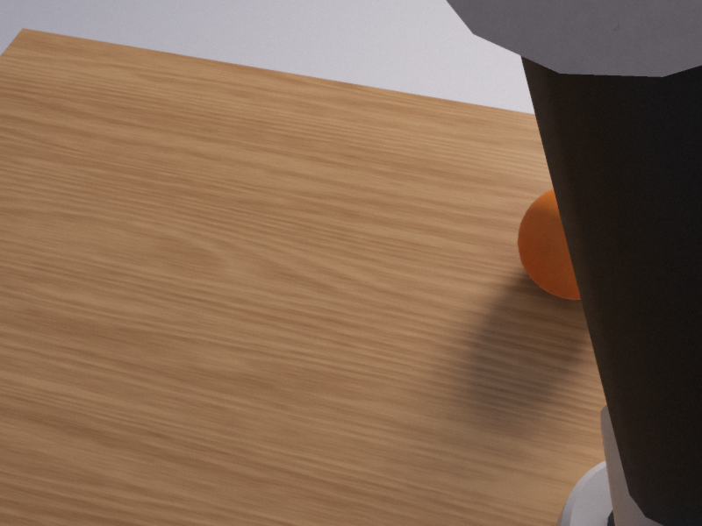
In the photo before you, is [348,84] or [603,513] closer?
[603,513]

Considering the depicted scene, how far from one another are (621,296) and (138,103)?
562 millimetres

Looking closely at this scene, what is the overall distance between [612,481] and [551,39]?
0.312 m

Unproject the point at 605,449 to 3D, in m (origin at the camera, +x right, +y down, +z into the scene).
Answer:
(0.127, 0.093, 0.429)

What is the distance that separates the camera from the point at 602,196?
21.4 centimetres

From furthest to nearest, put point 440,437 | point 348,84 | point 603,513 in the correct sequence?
point 348,84
point 440,437
point 603,513

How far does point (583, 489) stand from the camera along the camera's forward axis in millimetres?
475

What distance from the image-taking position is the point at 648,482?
0.346 m

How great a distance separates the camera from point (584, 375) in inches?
22.06

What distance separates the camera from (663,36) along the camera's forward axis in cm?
15.2

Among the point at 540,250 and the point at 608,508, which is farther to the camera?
the point at 540,250

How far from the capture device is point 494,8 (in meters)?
0.149

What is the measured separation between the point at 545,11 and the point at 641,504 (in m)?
0.287

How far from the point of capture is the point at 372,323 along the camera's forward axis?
58.6cm

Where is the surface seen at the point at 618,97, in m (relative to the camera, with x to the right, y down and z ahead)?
(0.057, -0.035, 0.183)

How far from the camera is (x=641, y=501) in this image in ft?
1.215

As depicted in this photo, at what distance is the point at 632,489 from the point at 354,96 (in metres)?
0.441

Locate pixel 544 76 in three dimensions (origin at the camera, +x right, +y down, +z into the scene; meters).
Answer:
(0.044, -0.042, 0.195)

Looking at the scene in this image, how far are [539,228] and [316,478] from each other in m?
0.212

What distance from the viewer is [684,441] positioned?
30.0 cm

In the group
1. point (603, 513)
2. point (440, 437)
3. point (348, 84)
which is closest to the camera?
point (603, 513)

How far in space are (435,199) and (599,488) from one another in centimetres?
26.0
